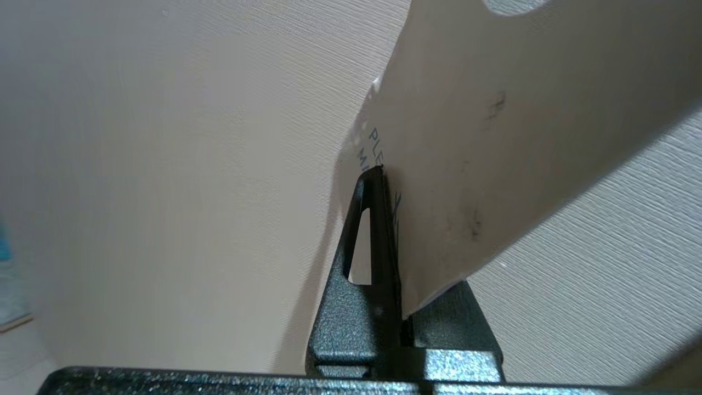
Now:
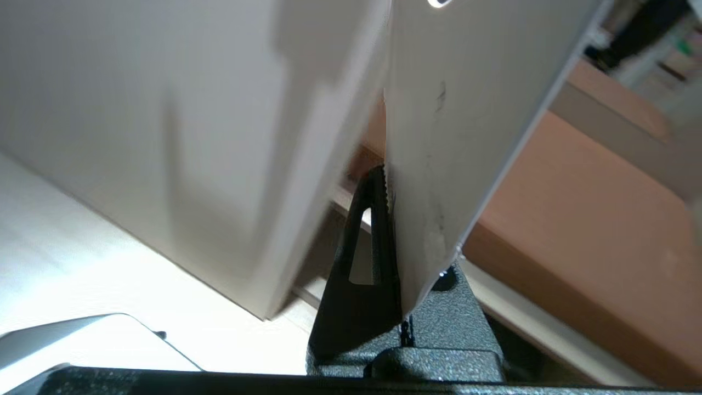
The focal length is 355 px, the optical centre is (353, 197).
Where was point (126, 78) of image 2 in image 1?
out of view
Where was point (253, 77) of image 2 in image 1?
out of view
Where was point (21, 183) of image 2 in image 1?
out of view
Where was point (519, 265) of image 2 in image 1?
out of view
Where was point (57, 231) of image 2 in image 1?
out of view
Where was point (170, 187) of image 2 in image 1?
out of view
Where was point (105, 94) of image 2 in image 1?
out of view
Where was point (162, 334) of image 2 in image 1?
out of view
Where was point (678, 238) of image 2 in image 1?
out of view
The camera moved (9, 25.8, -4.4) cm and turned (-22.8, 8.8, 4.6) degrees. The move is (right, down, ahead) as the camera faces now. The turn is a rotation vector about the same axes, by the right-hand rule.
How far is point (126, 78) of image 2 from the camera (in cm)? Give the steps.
Same point in image 1: out of view, so can't triangulate
Depth by eye: about 44.4 cm
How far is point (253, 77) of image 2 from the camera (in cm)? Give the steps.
Same point in image 1: out of view, so can't triangulate
Depth by eye: about 35.3 cm
